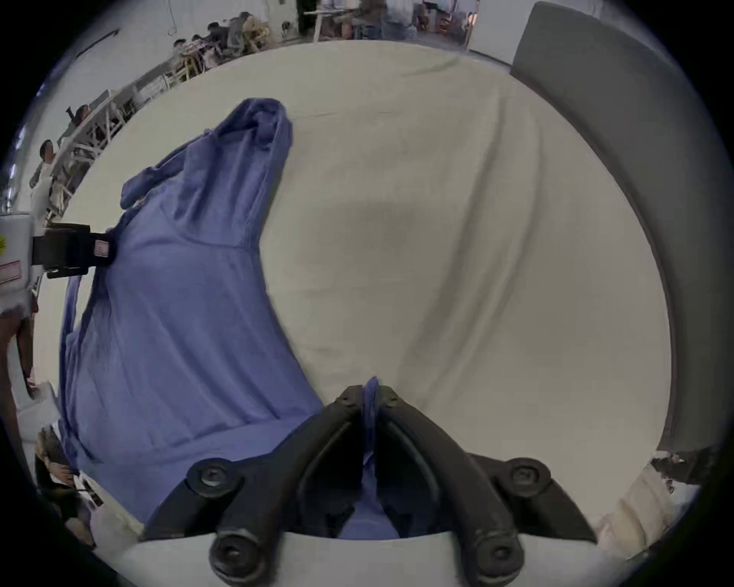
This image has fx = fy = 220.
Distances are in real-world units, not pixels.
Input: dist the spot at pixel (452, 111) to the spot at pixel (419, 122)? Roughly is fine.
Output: 0.06 m
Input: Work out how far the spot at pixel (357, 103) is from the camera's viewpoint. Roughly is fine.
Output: 0.21 m
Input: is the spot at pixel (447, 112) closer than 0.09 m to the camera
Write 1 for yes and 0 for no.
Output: 0
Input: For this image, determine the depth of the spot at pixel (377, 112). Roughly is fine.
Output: 0.21 m
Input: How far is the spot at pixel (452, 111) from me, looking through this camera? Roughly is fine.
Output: 0.21 m
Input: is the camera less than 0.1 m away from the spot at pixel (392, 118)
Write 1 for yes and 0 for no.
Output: 0
